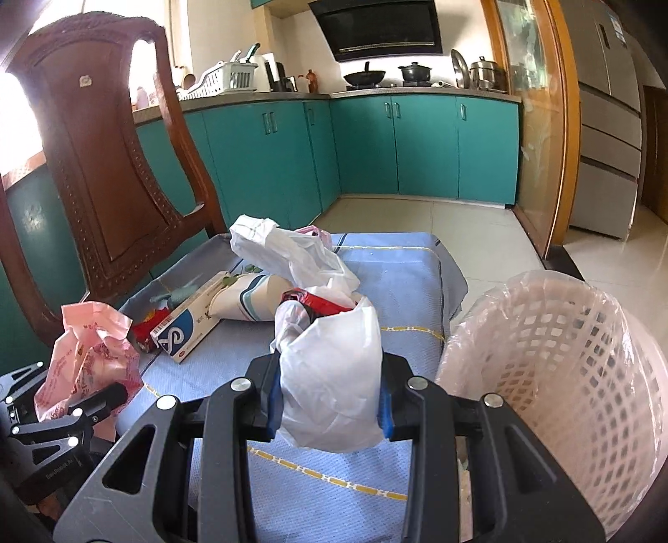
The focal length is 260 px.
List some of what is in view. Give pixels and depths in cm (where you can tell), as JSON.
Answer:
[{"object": "blue-white carton", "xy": [188, 326], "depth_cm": 27.2}, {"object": "white plastic bag", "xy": [334, 376], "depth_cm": 8.4}, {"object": "lined waste basket", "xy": [555, 376]}]

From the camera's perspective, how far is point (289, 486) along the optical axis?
0.443ft

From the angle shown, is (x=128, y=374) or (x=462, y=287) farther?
(x=462, y=287)

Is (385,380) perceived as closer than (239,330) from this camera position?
Yes

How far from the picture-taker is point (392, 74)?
1.548 metres

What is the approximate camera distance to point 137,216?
12.29 inches

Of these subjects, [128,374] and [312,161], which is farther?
[312,161]

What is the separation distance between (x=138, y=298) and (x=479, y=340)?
0.454 meters

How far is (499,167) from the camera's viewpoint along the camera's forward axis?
1.329m

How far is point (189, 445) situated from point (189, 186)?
81.4 cm

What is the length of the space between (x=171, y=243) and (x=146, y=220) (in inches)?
2.42

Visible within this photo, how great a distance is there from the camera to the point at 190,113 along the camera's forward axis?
2.027 feet

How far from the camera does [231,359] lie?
0.826 feet

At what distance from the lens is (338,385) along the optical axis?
83mm

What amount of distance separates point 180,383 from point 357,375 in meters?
0.240

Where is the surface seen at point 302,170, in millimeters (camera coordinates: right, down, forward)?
(-158, -550, 1321)

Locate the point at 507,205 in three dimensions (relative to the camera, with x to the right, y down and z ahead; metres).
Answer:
(1.252, -0.465, 1.472)

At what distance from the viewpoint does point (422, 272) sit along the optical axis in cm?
31.6
